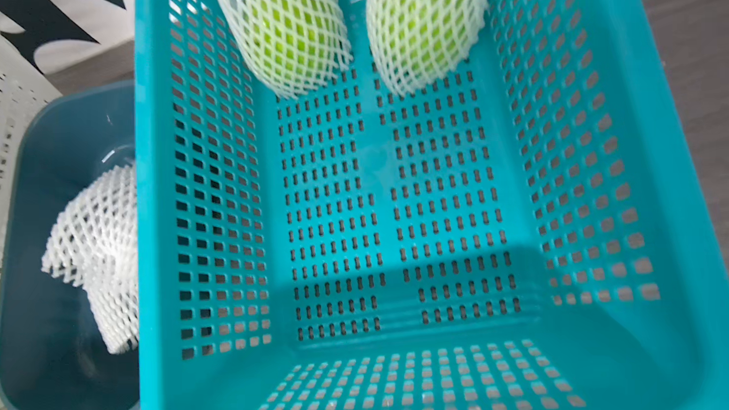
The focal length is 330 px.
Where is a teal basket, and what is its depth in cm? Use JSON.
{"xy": [699, 311], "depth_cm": 11.9}
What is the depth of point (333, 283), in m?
0.266
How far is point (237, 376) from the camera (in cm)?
22.3
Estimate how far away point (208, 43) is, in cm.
25.3
